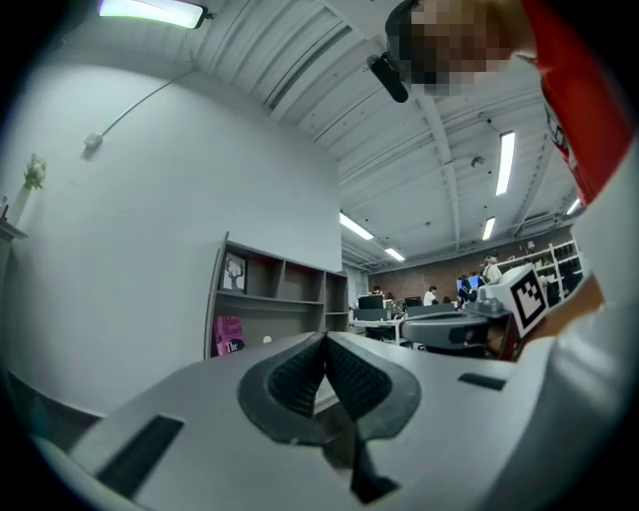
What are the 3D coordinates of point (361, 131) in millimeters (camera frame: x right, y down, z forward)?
(491, -1521, 1476)

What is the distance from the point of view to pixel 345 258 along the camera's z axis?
4.021m

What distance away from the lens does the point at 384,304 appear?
107.65 inches

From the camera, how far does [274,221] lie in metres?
0.980

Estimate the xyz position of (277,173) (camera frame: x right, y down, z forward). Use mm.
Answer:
(-358, -668, 1088)

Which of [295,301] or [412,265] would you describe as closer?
[295,301]

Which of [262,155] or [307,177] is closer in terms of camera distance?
[262,155]

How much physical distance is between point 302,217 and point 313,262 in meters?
0.380

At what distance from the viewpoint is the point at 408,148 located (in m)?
1.568

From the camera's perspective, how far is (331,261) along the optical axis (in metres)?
1.297

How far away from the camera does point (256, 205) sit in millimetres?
905

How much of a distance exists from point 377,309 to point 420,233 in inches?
88.87

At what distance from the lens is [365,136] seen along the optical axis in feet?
5.029

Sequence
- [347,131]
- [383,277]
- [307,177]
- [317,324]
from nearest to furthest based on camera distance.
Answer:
[317,324]
[307,177]
[347,131]
[383,277]

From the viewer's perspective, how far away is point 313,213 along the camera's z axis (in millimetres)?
1276

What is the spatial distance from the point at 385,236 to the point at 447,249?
228.5cm

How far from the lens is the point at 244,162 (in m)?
0.893

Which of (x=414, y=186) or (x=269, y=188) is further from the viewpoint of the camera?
(x=414, y=186)

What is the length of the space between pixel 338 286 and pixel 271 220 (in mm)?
722

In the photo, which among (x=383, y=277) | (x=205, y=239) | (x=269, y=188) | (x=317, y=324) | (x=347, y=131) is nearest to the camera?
(x=205, y=239)

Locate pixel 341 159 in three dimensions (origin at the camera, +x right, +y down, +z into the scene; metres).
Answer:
(0.287, -1.365, 1.880)

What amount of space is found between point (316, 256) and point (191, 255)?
0.831 metres

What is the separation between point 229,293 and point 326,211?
3.743 feet
